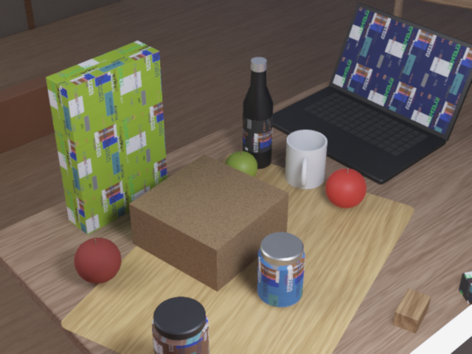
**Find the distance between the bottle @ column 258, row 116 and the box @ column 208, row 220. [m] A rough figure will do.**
0.3 metres

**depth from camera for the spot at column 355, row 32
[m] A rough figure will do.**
1.8 metres

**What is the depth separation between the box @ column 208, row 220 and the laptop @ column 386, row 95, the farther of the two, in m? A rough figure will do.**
0.4 metres

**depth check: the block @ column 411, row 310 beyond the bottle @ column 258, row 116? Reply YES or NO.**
NO

